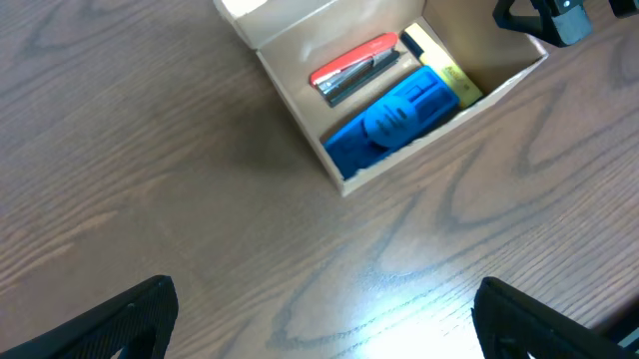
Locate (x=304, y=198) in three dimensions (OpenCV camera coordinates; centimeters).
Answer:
(-1.9, 2.0, 34.6)

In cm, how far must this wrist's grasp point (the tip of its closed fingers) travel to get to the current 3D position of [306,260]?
24.6

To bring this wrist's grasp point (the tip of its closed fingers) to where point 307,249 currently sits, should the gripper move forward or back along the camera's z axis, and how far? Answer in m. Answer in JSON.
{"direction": "forward", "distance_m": 0.242}

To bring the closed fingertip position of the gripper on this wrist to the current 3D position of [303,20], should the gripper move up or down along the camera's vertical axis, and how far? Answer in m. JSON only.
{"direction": "up", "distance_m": 0.169}

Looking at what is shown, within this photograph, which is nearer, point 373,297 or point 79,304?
point 373,297

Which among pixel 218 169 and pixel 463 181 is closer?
pixel 463 181

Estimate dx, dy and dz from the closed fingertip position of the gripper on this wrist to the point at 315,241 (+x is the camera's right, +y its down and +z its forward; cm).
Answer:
(-0.6, 3.0, 24.2)

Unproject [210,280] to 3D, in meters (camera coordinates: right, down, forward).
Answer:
(-0.118, 0.106, 0.341)

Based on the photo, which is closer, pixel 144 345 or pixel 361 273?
pixel 144 345

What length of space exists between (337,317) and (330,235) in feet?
0.27

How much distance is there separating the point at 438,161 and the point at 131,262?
1.145 ft

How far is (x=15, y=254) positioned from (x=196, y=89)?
0.28 meters

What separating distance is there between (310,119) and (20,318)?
0.39m

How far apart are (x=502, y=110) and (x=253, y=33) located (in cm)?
26.4

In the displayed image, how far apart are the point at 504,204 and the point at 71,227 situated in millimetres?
472

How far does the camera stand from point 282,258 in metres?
0.34

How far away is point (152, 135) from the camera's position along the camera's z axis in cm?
37.4

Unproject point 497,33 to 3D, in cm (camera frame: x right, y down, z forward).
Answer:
(14.9, -12.4, 27.2)

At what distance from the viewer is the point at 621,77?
33.7 cm

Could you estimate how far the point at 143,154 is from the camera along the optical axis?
37.1 centimetres

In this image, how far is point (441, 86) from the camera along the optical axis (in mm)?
330

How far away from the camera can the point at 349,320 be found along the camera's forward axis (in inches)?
12.67

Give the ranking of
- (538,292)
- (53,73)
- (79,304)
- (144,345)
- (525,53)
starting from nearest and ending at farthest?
(144,345), (525,53), (538,292), (79,304), (53,73)

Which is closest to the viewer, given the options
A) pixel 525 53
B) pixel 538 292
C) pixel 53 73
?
pixel 525 53

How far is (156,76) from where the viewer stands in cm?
38.6

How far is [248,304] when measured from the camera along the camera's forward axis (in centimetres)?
33.3

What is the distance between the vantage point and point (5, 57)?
16.15 inches
